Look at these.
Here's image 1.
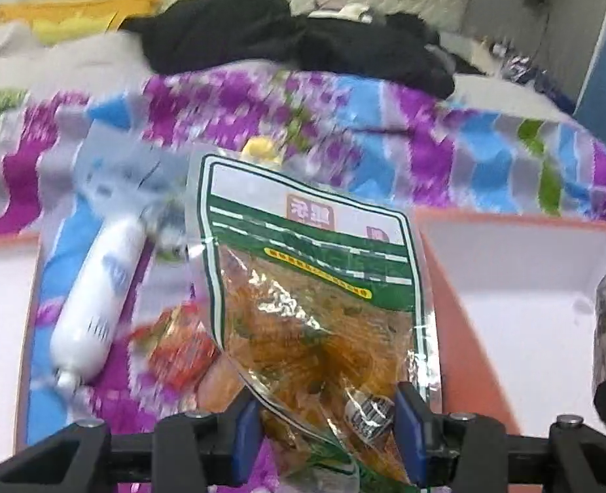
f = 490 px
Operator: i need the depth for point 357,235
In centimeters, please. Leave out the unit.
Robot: 20.0
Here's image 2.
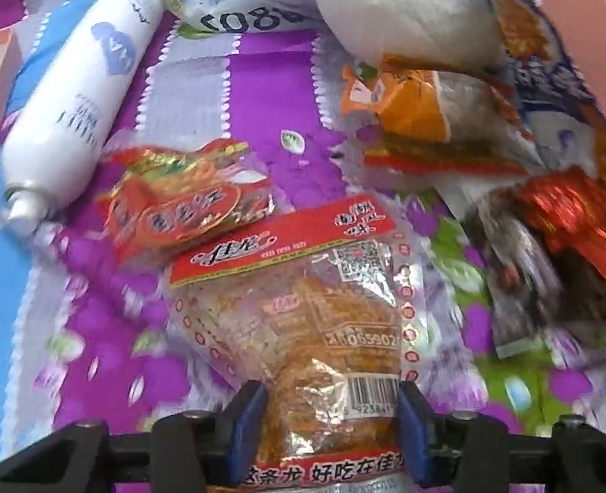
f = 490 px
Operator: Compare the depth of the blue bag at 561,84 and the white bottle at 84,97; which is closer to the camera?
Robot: blue bag
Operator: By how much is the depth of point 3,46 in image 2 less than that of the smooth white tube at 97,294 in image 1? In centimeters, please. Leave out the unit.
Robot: 10.5
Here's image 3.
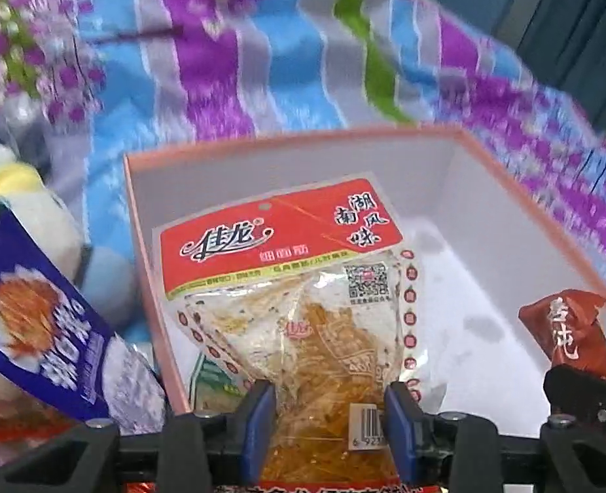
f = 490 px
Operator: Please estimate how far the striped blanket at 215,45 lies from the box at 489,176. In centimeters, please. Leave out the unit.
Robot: 35.5
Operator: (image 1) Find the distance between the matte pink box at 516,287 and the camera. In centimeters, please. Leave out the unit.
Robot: 60.7
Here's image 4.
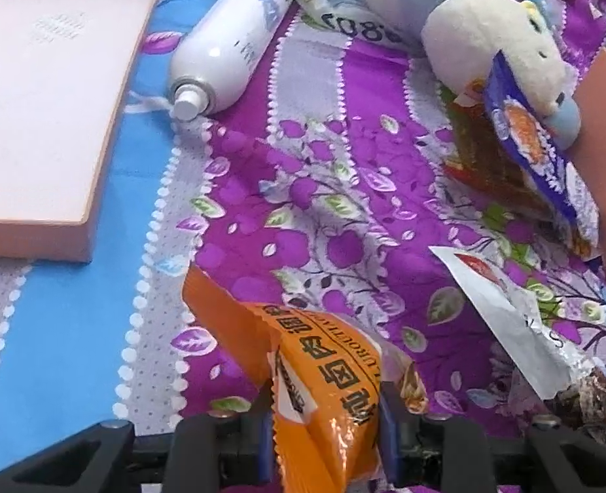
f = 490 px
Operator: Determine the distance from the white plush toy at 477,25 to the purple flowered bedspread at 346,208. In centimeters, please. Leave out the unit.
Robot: 21.2
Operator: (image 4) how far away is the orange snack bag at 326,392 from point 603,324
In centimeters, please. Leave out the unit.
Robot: 28.1
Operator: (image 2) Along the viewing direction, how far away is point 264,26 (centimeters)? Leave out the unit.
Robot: 37.7
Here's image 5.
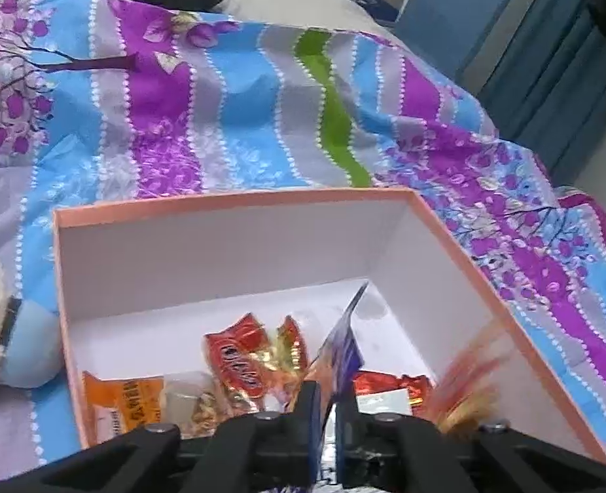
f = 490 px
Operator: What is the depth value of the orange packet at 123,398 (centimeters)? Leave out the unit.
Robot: 32.1
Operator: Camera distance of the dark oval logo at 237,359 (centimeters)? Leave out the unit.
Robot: 37.4
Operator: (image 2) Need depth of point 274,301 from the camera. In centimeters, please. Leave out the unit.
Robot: 17.1
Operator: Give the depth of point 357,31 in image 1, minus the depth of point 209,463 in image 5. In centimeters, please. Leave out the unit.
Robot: 99.3
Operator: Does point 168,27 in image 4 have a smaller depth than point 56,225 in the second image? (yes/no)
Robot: no
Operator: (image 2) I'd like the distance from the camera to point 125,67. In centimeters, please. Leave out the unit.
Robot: 30.1
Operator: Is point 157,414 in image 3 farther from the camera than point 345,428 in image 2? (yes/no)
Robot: yes
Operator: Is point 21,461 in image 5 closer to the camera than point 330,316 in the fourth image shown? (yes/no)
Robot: no
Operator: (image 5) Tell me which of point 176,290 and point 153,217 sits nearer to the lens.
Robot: point 153,217
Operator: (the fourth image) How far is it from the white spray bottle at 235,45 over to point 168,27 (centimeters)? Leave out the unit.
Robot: 12.6
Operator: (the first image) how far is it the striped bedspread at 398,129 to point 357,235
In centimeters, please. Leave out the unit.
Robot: 61.3
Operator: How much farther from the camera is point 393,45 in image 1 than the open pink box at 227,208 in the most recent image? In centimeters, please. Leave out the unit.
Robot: 64.8
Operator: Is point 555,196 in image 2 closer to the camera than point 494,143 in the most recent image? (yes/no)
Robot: yes
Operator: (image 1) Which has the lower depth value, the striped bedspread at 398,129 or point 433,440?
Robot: point 433,440
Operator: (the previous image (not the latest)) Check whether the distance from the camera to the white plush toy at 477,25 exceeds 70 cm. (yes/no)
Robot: no
